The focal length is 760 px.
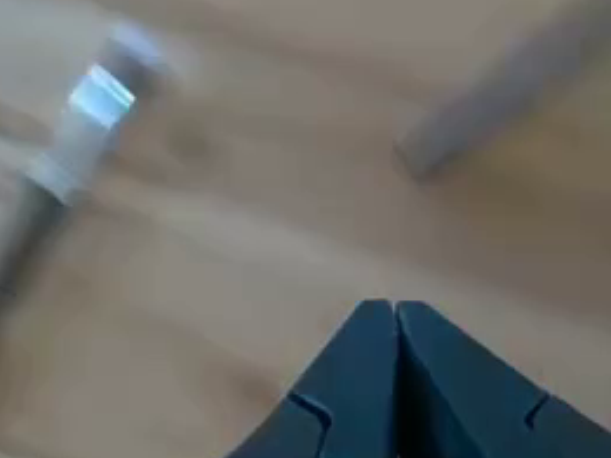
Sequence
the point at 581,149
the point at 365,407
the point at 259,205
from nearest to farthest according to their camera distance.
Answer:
the point at 365,407 → the point at 581,149 → the point at 259,205

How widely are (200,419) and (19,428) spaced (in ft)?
0.20

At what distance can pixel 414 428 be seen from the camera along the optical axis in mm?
88

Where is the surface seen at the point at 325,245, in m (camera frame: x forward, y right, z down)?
(0.222, 0.006, 0.005)

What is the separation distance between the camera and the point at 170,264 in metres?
0.23

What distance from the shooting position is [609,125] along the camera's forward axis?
20.3 cm

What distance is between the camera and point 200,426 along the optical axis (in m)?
0.23

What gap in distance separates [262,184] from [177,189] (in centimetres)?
2.6

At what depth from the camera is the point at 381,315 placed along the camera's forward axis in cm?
10.0

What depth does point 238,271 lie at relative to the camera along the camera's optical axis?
0.748 feet

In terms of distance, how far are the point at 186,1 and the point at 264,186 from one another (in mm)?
61

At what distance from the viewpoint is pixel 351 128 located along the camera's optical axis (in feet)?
0.72

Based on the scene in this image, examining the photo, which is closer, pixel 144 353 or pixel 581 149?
pixel 581 149

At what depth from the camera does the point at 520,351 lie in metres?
0.21

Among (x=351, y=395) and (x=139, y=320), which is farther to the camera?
(x=139, y=320)

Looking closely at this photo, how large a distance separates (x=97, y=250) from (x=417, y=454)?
0.555ft

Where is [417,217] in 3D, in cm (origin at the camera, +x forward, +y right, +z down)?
(21.6, 3.2, -0.3)

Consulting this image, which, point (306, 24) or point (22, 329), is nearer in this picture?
point (306, 24)

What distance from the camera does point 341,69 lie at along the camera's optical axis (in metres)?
0.22

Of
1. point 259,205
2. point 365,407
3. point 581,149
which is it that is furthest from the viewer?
point 259,205

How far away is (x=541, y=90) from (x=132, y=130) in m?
0.12

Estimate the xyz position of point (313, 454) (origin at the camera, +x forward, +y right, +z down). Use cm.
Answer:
(6.5, 0.1, 1.9)

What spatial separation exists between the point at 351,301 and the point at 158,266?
59 millimetres
